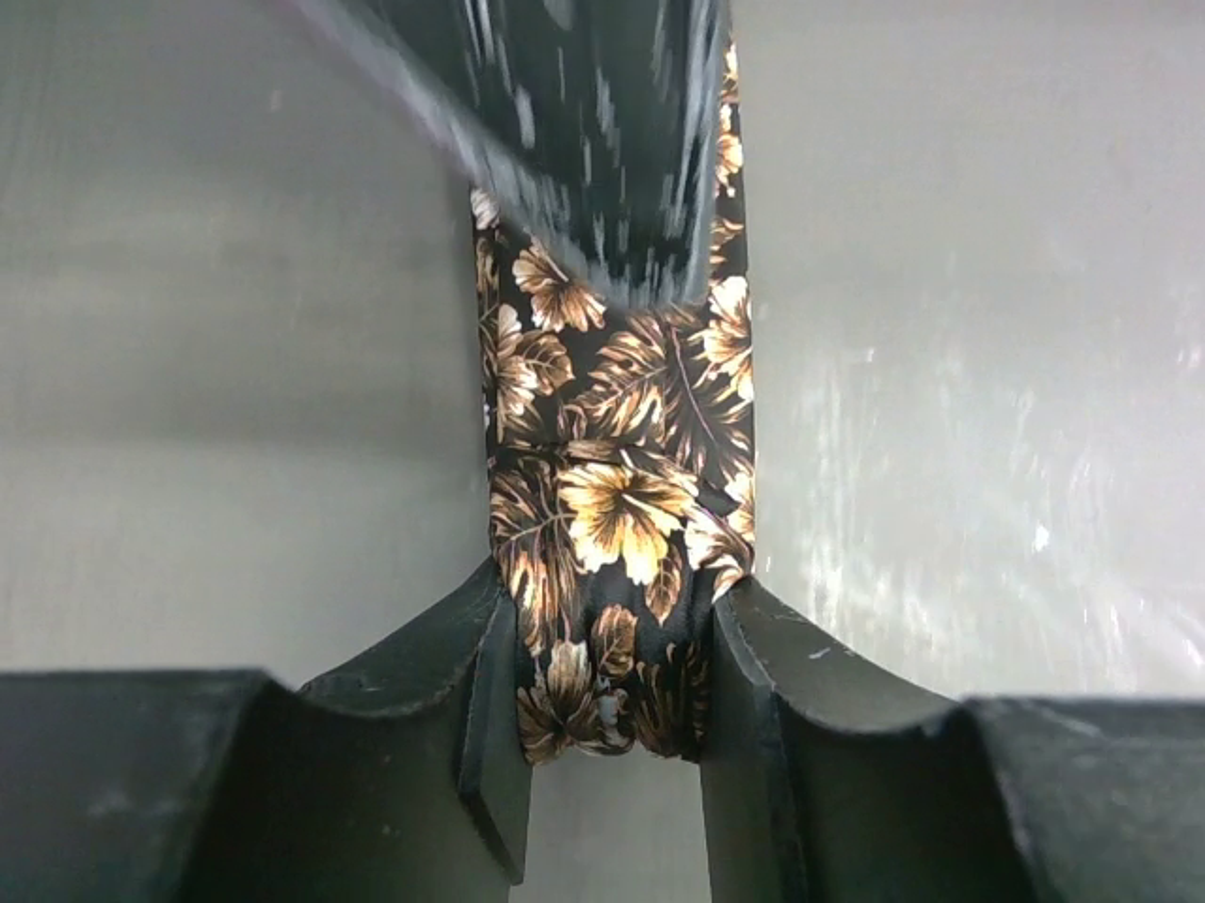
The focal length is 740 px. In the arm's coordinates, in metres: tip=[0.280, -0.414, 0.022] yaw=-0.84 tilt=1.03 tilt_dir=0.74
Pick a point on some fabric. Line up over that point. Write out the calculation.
Fabric: at (616, 409)
Spot straight below the gripper: (617, 547)
Gap right in the picture ≈ 0.001 m
Gap up in the picture ≈ 0.027 m
Picture right, in the arm's axes = (cos(yaw), sin(yaw)) = (cos(-0.84), sin(-0.84)) = (0.667, -0.745)
Picture up, in the arm's axes = (-sin(yaw), cos(yaw)) = (0.745, 0.667)
Move = gap right × picture right + gap up × picture up = 0.001 × (0.667, -0.745) + 0.027 × (0.745, 0.667) = (0.021, 0.017) m
Target = tip + move = (0.280, -0.414) + (0.021, 0.017) = (0.301, -0.397) m
Length of the move = √(0.021² + 0.017²) = 0.027 m
Lined up to begin with (within 0.02 m)? 0.027 ≥ 0.02, so no
